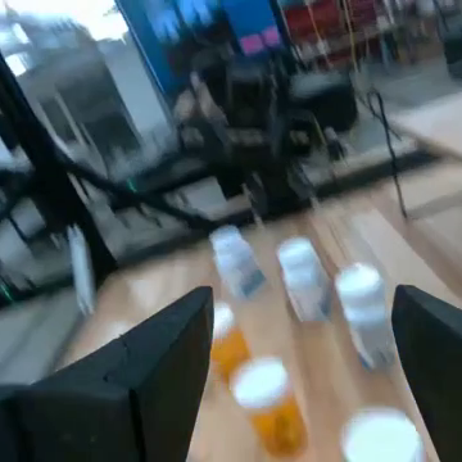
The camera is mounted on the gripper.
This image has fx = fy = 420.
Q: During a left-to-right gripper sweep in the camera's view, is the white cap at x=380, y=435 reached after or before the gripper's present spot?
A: after
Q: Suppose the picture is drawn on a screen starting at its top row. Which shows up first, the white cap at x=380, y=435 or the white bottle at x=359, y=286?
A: the white bottle
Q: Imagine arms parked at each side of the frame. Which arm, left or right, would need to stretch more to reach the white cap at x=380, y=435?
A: left
